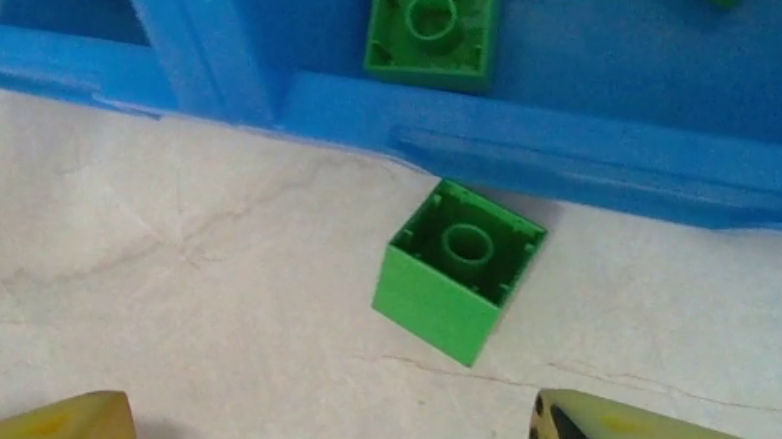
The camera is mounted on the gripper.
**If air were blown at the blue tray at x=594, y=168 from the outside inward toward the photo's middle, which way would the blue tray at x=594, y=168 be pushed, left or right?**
Left

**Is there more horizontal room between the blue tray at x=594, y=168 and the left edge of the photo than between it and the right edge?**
Yes

